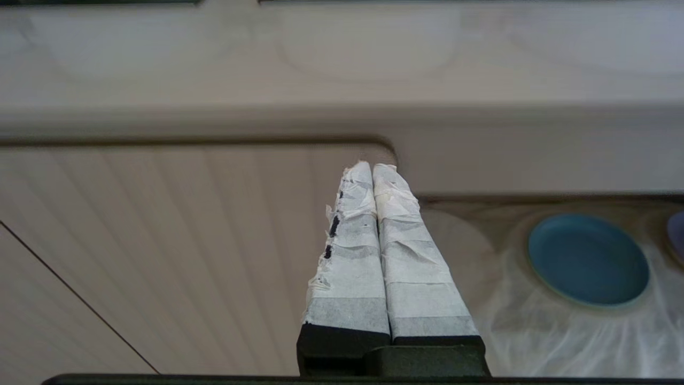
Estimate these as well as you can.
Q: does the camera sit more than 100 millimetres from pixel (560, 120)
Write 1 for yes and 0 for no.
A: 1
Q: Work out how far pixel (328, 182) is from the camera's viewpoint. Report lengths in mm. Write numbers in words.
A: Three hundred three millimetres.
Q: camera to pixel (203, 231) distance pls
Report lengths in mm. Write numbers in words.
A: Three hundred forty-six millimetres.
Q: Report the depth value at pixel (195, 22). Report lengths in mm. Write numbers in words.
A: Four hundred five millimetres.
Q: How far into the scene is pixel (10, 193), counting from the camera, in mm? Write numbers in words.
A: Three hundred eleven millimetres.
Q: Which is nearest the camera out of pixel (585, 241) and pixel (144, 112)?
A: Pixel (144, 112).
